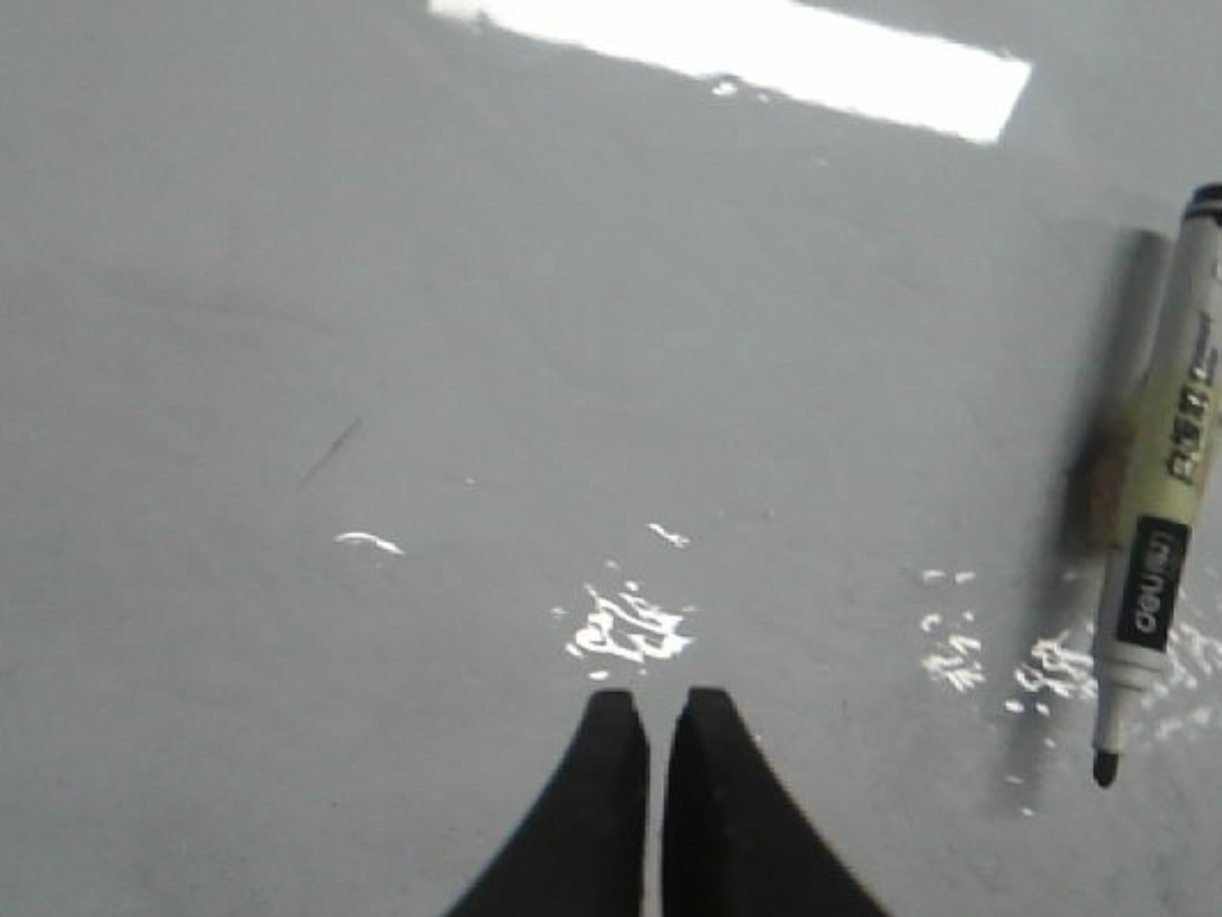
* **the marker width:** 16 millimeters
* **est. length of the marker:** 133 millimeters
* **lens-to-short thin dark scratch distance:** 223 millimeters
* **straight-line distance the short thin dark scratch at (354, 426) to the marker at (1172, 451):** 169 millimeters
